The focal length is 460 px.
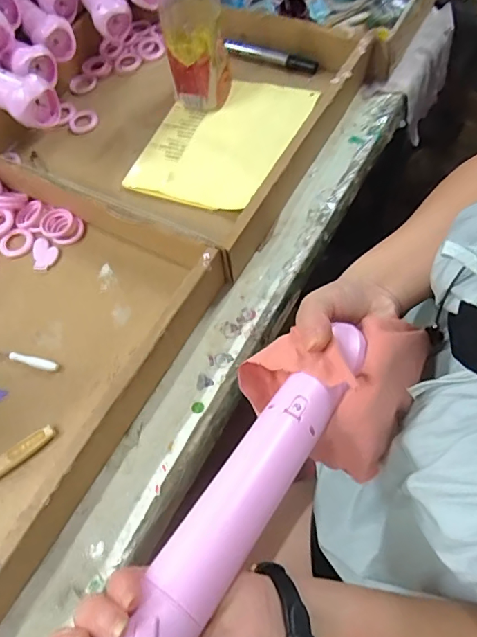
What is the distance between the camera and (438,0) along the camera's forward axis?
0.650 meters

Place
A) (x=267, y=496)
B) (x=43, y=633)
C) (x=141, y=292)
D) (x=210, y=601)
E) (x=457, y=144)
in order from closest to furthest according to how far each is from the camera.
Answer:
(x=210, y=601), (x=267, y=496), (x=43, y=633), (x=141, y=292), (x=457, y=144)

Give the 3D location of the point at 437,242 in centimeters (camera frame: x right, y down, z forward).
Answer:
(16.0, -6.1, 37.5)

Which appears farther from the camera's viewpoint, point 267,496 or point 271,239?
point 271,239

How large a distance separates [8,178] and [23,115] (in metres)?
0.089

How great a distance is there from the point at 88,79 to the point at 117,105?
0.252ft

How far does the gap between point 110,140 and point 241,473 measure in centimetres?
47.4

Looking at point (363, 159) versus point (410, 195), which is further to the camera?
point (410, 195)

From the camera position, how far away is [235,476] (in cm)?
25.4

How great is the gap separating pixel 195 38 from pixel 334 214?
0.242m

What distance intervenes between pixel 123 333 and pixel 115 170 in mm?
222

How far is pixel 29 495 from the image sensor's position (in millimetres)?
374

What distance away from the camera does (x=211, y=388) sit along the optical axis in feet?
1.371

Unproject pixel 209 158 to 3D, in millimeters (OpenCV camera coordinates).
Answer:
(-35, -184, 537)

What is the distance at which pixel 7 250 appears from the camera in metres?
0.500

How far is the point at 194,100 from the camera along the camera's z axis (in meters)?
0.567

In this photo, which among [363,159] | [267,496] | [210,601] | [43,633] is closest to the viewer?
[210,601]

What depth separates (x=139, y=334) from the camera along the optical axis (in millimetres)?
442

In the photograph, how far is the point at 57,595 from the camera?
13.79 inches

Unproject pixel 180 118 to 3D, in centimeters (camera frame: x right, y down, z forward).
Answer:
(-7.2, -24.7, 57.5)

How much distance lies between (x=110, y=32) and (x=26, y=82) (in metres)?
0.206

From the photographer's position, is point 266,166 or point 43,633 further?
point 266,166

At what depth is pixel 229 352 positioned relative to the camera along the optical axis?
432 mm
